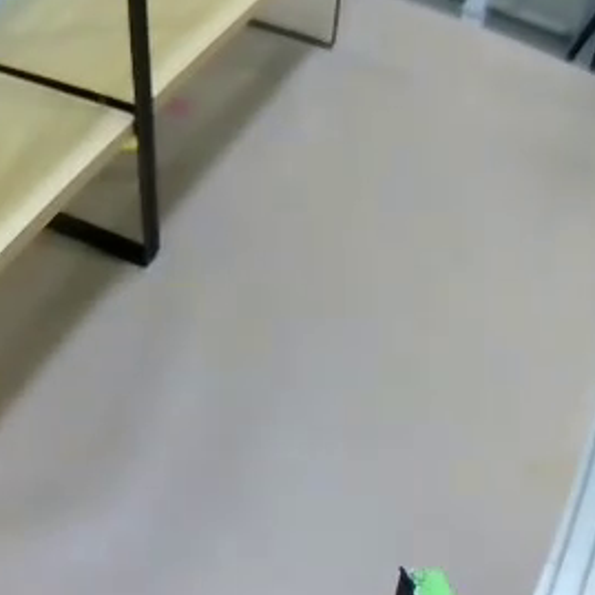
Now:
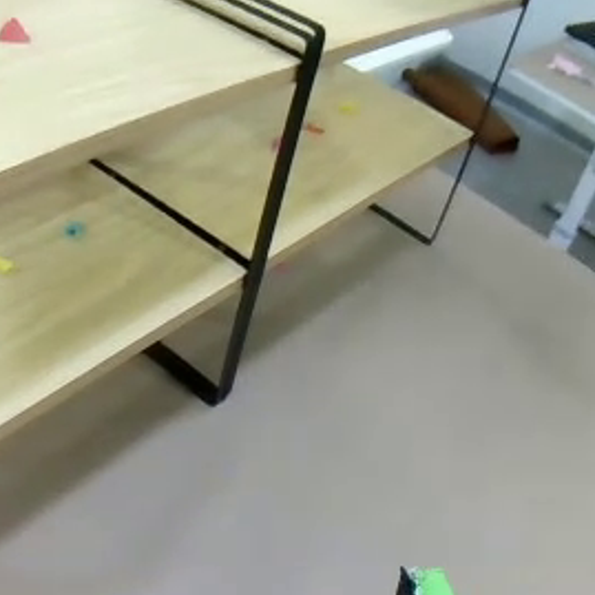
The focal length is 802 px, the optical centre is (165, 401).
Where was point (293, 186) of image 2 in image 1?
[158, 17]
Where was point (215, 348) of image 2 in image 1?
[130, 207]
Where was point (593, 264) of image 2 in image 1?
[509, 34]
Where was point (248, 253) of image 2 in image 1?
[131, 97]
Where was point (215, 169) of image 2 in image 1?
[78, 25]
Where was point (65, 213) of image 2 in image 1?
out of view
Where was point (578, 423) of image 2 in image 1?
[529, 191]
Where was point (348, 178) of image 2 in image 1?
out of view
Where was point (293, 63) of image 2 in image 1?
out of view
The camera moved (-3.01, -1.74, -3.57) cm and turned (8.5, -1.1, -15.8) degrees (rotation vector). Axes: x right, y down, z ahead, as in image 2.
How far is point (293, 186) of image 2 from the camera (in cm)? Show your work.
In image 1: (158, 17)
Lens distortion: too large to triangulate
Estimated depth ≈ 69.6 cm
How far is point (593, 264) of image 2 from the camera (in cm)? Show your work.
In image 1: (509, 34)
Lens distortion: too large to triangulate
Estimated depth ≈ 241.8 cm
